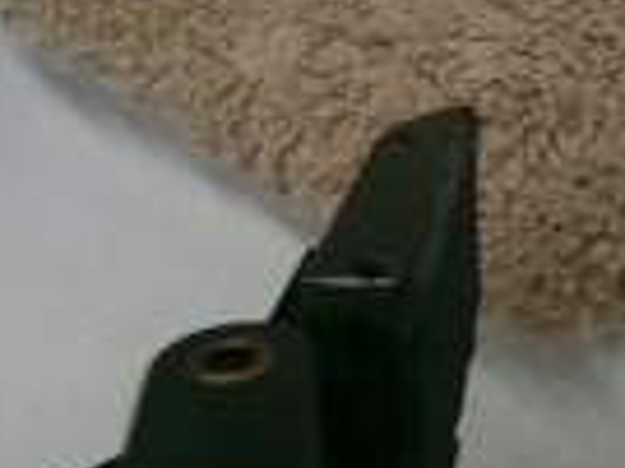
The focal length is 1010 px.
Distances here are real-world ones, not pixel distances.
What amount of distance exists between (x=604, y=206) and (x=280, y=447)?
0.07m

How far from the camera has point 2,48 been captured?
0.638 feet

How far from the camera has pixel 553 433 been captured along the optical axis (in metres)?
0.12

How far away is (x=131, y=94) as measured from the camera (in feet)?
0.53

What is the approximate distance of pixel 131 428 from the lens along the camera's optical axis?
0.07 meters

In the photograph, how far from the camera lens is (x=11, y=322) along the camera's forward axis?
16.5cm

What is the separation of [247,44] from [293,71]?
0.01 metres

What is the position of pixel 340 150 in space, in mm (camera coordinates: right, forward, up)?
(4, 130, 11)

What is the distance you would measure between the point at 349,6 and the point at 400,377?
83 millimetres

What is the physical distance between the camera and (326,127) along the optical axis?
5.38 inches

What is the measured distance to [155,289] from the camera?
157 mm

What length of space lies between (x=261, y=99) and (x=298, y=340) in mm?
76

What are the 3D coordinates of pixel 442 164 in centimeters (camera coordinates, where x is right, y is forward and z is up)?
(1.1, 8.9, 0.6)

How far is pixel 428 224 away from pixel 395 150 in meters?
0.01

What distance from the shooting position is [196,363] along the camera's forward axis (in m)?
0.07

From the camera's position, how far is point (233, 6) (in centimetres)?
15.4

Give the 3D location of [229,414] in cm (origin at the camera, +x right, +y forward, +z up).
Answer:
(-0.5, 6.8, -1.1)
